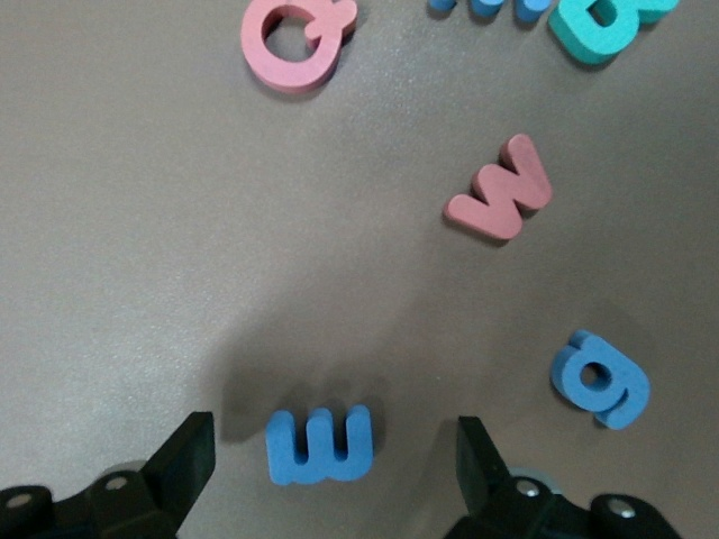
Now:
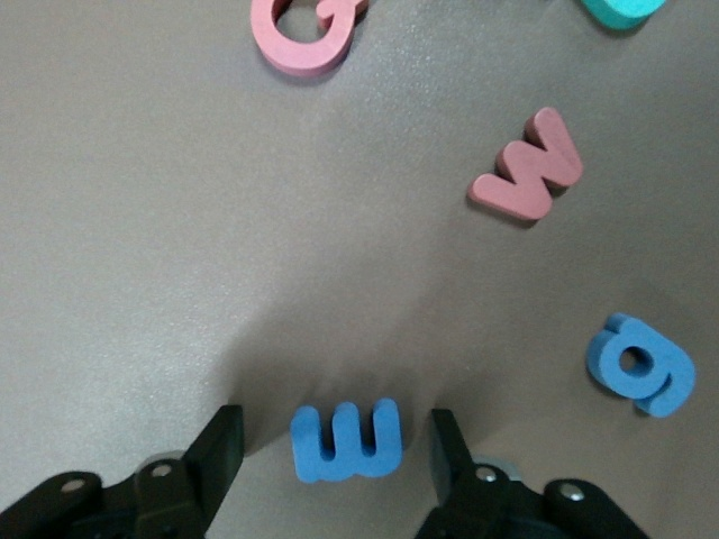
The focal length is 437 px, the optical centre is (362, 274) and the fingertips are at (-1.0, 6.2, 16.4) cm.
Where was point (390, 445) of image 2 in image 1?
[361, 450]
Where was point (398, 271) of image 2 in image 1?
[375, 283]
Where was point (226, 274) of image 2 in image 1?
[208, 280]
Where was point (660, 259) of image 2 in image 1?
[621, 281]
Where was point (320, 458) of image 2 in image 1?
[294, 462]
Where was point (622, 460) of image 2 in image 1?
[581, 470]
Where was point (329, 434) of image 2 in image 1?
[303, 438]
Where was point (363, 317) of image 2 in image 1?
[340, 326]
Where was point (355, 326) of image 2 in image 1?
[332, 334]
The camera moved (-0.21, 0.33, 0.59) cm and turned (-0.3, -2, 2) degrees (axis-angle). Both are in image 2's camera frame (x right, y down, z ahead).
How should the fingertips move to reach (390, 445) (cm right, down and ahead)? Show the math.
Same point in image 1: (361, 450)
Lens distortion: small
Without the rotation = (361, 450) rotated by (0.3, 2, -2) degrees = (382, 447)
Parallax in x = 382 − 390 = -8 px, too small to triangulate
Depth ≈ 14.5 cm
Right of the camera = (x − centre x) × depth / focal length = (390 − 362) × 14.5 / 437 = 0.9 cm
Down from the camera = (y − centre y) × depth / focal length = (445 − 274) × 14.5 / 437 = 5.7 cm
From the fingertips = (right, down, depth) − fingertips = (0.9, 5.7, 14.5) − (-1.0, 6.2, 16.4) = (1.9, -0.5, -1.9) cm
Would the fingertips close on that exact spot? yes
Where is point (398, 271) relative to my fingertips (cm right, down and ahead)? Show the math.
Same point in image 1: (375, 283)
Lens distortion: small
Without the rotation = (375, 283) rotated by (0.3, 2, -2) degrees = (391, 280)
Parallax in y = 280 − 271 = 9 px, too small to triangulate
Depth ≈ 14.6 cm
Right of the camera = (x − centre x) × depth / focal length = (398 − 362) × 14.6 / 437 = 1.2 cm
Down from the camera = (y − centre y) × depth / focal length = (271 − 274) × 14.6 / 437 = -0.1 cm
From the fingertips = (right, down, depth) − fingertips = (1.2, -0.1, 14.6) − (-1.0, 6.2, 16.4) = (2.2, -6.3, -1.8) cm
Would the fingertips close on that exact spot? no
